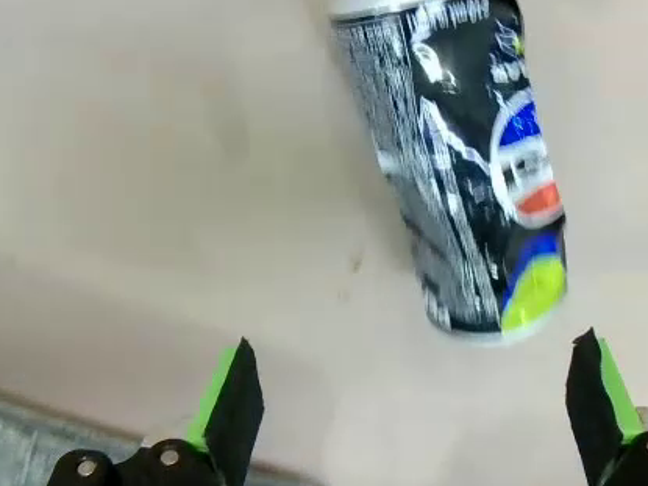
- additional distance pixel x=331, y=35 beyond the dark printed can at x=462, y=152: 3 cm
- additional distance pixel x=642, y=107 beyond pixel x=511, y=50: 6 cm
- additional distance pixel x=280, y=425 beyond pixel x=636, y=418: 14 cm
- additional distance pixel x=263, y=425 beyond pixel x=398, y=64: 10 cm
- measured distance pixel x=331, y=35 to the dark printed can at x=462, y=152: 6 cm
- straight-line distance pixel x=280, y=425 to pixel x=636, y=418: 17 cm
